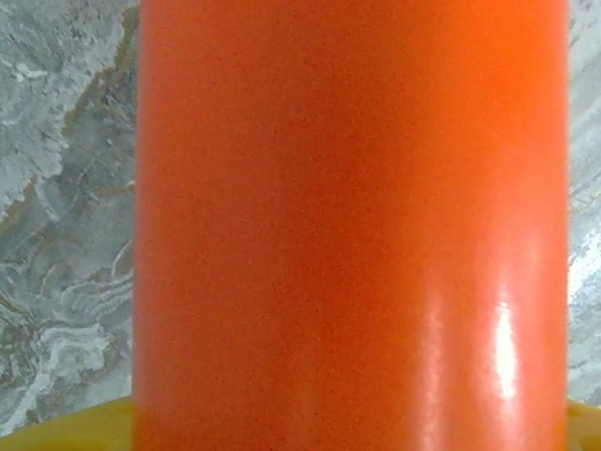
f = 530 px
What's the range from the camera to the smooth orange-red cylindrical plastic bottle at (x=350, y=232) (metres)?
About 0.05 metres.
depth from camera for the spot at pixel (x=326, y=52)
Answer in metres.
Looks like 0.05 metres.
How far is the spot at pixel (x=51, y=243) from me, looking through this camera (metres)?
Estimated at 0.17 metres.
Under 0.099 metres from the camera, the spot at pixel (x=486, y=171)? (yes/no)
Yes
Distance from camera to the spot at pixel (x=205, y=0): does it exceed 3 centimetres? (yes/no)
Yes
